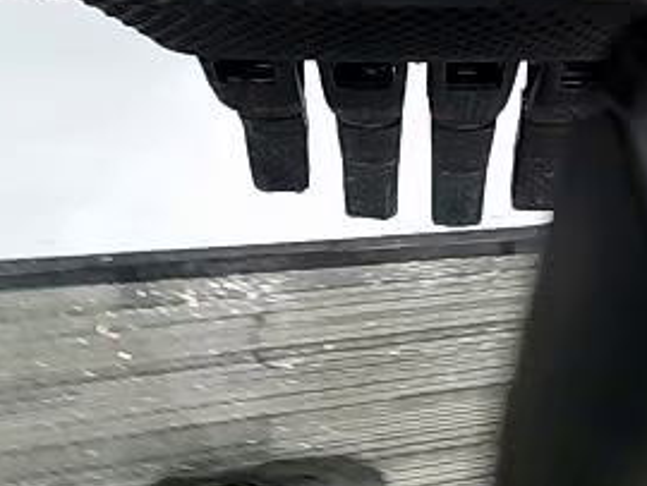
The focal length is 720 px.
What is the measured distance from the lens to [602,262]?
0.236 ft

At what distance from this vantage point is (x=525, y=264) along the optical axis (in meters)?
0.56

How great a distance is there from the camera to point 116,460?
1.734 ft

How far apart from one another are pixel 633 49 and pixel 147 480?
51.5 centimetres

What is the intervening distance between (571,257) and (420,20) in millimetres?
31

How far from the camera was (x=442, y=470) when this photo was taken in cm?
53.9

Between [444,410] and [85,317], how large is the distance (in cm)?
26.3

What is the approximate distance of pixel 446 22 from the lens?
0.252 ft

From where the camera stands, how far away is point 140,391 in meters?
0.53

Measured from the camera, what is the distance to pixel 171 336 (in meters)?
0.54

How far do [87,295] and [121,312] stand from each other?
0.03m

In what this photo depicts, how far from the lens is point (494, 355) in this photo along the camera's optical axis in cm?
55.0

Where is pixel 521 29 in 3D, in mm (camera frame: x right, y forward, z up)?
(22, 76, 24)

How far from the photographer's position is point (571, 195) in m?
0.08

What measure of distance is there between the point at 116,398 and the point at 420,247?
0.24 m

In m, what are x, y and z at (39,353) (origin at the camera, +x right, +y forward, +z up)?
(-0.188, 0.534, -0.072)

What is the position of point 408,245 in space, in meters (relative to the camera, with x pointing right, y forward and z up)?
(0.066, 0.554, -0.001)

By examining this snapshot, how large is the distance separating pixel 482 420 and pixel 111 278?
0.29 meters

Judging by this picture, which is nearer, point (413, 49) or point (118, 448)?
point (413, 49)
